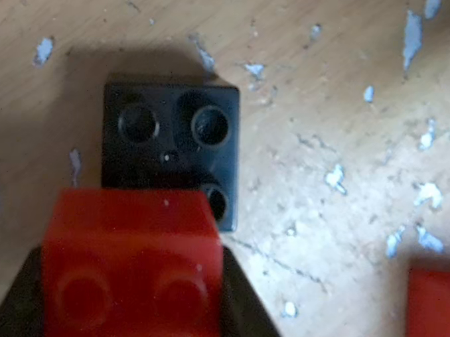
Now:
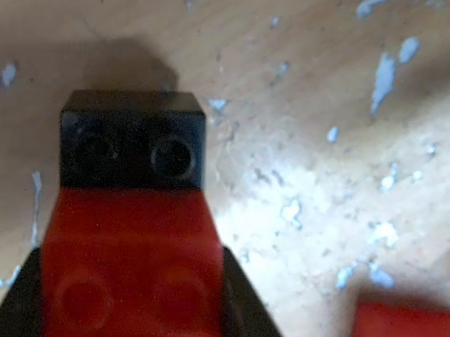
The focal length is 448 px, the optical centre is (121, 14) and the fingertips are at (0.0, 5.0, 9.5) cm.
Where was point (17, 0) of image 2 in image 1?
out of view
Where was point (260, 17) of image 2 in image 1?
out of view
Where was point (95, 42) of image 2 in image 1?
[131, 12]
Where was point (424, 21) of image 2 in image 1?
out of view
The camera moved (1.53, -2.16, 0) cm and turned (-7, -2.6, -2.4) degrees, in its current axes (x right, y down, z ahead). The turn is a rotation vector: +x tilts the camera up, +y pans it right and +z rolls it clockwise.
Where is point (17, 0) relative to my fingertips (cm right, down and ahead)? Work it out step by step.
Match in image 1: out of view, so can't triangulate
Depth by eye ≈ 11.8 cm
Right of the camera = (x - centre x) × depth / focal length = (17 - 121) × 11.8 / 448 = -2.7 cm
Down from the camera = (y - centre y) × depth / focal length = (0 - 14) × 11.8 / 448 = -0.4 cm
Offset = (right, down, depth) - fingertips = (-2.7, -0.4, 11.8) - (0.0, 5.0, 9.5) = (-2.7, -5.4, 2.3) cm
If I closed now, would that point be between the fingertips? no
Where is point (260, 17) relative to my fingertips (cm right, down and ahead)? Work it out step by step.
Match in image 1: out of view, so can't triangulate
Depth by eye ≈ 11.7 cm
Right of the camera = (x - centre x) × depth / focal length = (260 - 121) × 11.7 / 448 = 3.6 cm
Down from the camera = (y - centre y) × depth / focal length = (17 - 14) × 11.7 / 448 = 0.1 cm
Offset = (right, down, depth) - fingertips = (3.6, 0.1, 11.7) - (0.0, 5.0, 9.5) = (3.6, -4.9, 2.2) cm
If I closed now, would that point be between the fingertips? no
